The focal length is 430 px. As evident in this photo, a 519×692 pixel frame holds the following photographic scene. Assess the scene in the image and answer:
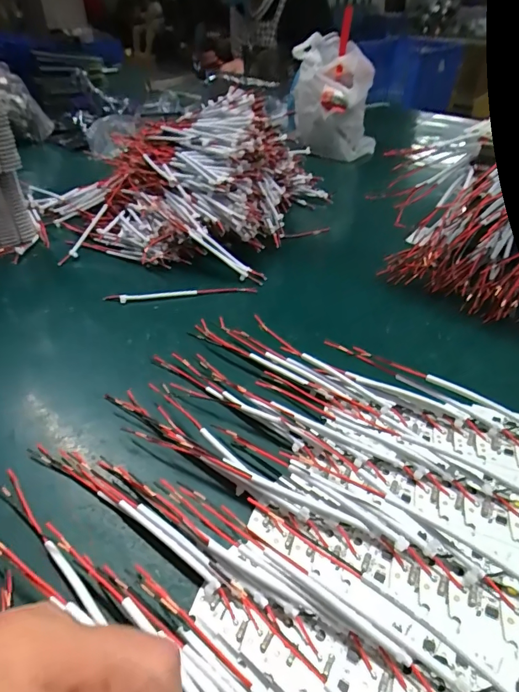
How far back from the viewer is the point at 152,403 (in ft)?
1.06

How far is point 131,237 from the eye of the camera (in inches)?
19.47

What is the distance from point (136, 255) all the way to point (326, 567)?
15.24 inches

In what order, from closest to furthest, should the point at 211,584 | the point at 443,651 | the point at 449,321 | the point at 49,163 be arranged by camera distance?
the point at 443,651
the point at 211,584
the point at 449,321
the point at 49,163

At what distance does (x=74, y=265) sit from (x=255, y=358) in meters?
0.28

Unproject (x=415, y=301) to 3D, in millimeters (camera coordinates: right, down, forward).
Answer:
(159, -46, 434)

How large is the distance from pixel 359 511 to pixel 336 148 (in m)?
0.74

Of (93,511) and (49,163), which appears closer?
(93,511)

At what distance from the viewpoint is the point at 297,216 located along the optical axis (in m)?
0.63

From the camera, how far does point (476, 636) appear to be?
18.3 centimetres

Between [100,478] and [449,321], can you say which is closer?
[100,478]

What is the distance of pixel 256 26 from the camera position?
4.058 ft

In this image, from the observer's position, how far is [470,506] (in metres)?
0.23

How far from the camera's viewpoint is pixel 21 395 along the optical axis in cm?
32.5

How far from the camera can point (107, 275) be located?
1.555ft

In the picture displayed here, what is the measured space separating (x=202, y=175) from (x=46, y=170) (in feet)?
1.89

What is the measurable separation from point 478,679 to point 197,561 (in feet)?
0.43

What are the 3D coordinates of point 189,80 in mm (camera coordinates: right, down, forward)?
(-212, -808, 1296)

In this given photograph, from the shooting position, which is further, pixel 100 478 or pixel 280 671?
pixel 100 478

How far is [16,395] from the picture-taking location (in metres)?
0.33

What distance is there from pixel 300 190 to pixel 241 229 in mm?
227

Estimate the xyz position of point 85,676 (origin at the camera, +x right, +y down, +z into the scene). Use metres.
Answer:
(-0.050, 0.096, 0.124)

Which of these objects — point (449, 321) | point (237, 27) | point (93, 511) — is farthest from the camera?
point (237, 27)
